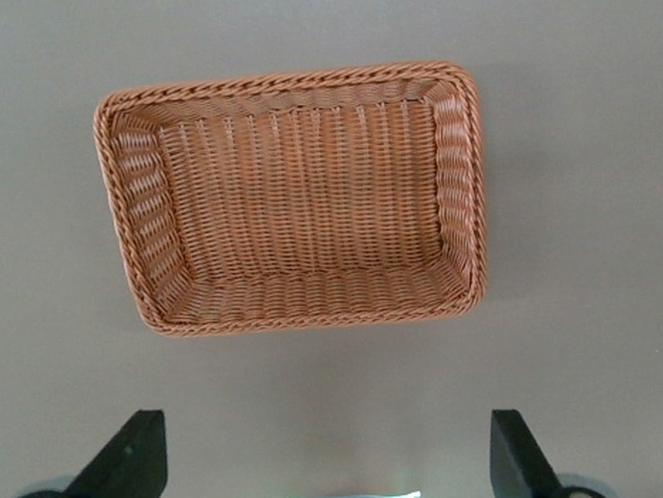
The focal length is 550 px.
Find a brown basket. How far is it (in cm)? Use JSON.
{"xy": [295, 199], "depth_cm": 56.5}
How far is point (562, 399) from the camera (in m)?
0.630
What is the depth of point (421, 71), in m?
0.469
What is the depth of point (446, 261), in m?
0.564
